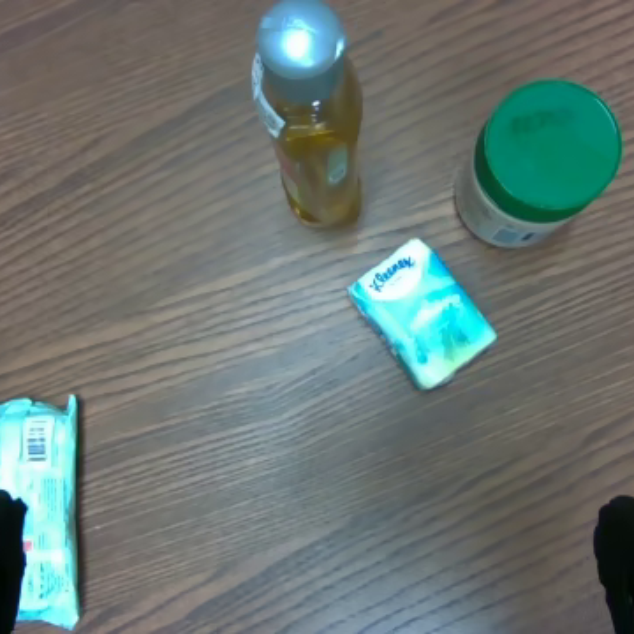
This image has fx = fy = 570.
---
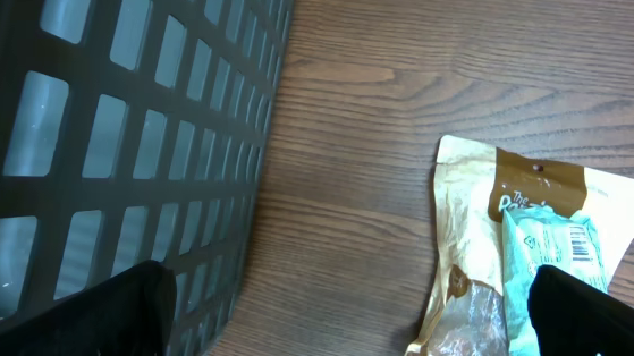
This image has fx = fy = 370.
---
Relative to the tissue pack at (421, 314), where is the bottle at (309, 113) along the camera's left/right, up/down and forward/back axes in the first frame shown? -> 60 millimetres left; 78 millimetres up; 98 millimetres back
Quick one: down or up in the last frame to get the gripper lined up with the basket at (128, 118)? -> up
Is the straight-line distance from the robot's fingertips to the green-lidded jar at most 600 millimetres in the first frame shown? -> yes
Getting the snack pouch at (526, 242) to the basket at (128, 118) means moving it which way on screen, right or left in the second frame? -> left
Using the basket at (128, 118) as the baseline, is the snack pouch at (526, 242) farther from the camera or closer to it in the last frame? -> farther
